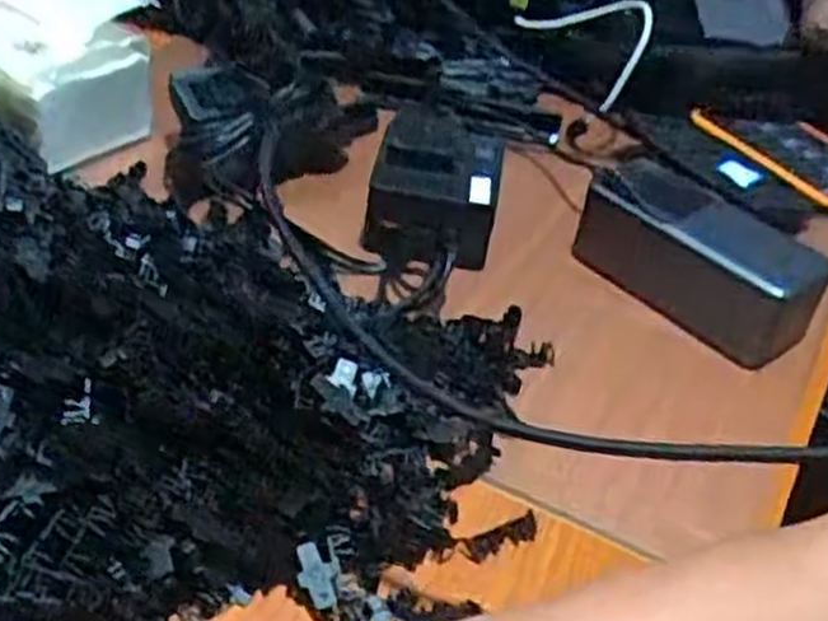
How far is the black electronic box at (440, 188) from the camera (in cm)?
57.9
